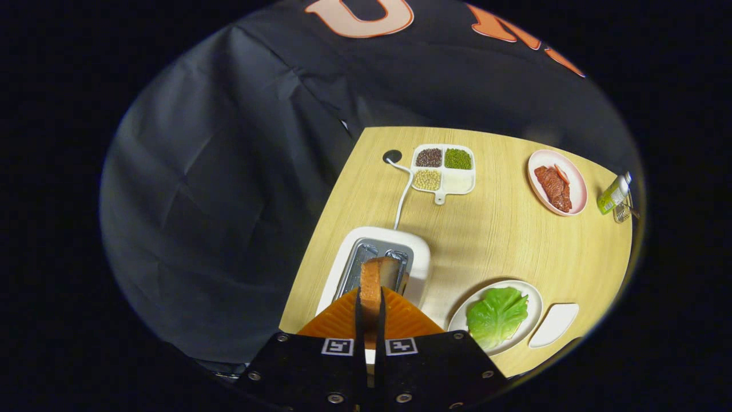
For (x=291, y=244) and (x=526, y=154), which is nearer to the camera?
(x=526, y=154)

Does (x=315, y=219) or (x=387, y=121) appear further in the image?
(x=315, y=219)

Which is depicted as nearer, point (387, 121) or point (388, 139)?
point (388, 139)

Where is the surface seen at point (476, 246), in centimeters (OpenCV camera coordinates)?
(21.3, 7.6, 33.6)

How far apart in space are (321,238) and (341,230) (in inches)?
2.47

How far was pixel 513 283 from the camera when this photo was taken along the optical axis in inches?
9.79

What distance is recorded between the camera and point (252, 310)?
0.689 m

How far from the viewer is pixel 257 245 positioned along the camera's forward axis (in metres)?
0.748

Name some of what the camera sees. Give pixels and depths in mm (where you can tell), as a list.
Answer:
- small white dish (555, 324)
- white toaster (420, 252): 216 mm
- round white plate (533, 297)
- green bottle (613, 195)
- light wooden table (503, 241): 317 mm

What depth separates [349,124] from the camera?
84.5cm

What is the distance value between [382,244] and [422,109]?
675mm

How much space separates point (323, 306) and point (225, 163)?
71.1 centimetres

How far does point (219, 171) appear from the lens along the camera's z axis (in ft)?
1.768

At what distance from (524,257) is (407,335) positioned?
1.189 ft

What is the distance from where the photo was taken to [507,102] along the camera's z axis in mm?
358

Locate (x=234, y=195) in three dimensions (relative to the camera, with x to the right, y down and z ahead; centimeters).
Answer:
(-56.4, -8.6, 62.2)

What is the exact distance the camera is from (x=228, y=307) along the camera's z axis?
1.884ft

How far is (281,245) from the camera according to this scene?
0.870 meters
